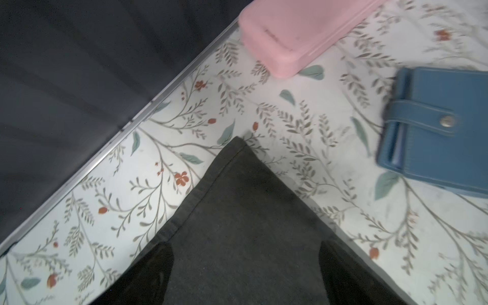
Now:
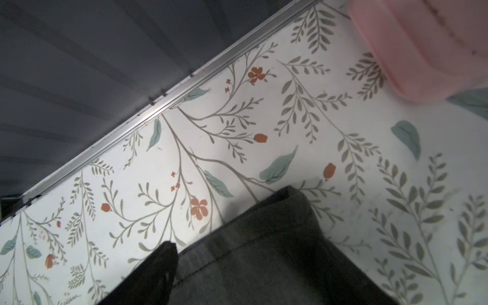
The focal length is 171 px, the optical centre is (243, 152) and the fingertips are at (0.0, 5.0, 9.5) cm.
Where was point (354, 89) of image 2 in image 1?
[256, 80]
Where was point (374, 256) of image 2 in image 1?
[289, 161]
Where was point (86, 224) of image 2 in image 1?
[86, 231]
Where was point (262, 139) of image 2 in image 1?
[213, 121]
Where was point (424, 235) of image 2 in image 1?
[307, 141]
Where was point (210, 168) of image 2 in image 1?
[183, 150]
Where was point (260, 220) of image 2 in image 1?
[220, 159]
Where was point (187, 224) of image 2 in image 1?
[175, 192]
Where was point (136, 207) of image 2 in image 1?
[131, 198]
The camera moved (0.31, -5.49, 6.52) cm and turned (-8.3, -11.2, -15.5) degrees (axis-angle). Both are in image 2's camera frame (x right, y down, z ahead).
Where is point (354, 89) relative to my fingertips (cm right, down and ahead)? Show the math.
Match in image 1: (256, 80)
Lens distortion: small
Corrected for the turn = (256, 80) rotated by (8.3, 11.2, 15.5) degrees = (318, 56)
Parallax in x = 318 - 354 = -36 px
Pixels from centre = 318 - 243 = 75 px
Depth = (focal length · move right - pixels from centre · move ahead) / parallax = (171 · 0.31 - 75 · 6.52) / (-36) = (53.01 - 489) / (-36) = -435.99 / (-36) = 12.1 cm
Right of the camera ≈ 7.9 cm
Down from the camera ≈ -4.2 cm
From the fingertips = (right, down, depth) - fingertips = (7.9, -4.2, 12.1) - (0.0, 5.0, 9.5) = (7.9, -9.2, 2.6) cm
Between the fingers? no
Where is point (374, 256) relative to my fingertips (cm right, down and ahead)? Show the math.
Match in image 1: (289, 161)
Lens distortion: small
Corrected for the turn = (289, 161) rotated by (8.3, 11.2, 15.5) degrees = (326, 154)
Parallax in y = 154 - 256 = -102 px
Pixels from centre = 154 - 152 = 2 px
Depth = (focal length · move down - pixels from centre · move ahead) / parallax = (171 · (-5.49) - 2 · 6.52) / (-102) = (-938.79 - 13.04) / (-102) = -951.83 / (-102) = 9.3 cm
Right of the camera ≈ 7.2 cm
Down from the camera ≈ 5.4 cm
From the fingertips = (right, down, depth) - fingertips = (7.2, 5.4, 9.3) - (0.0, 5.0, 9.5) = (7.2, 0.4, -0.2) cm
Between the fingers? no
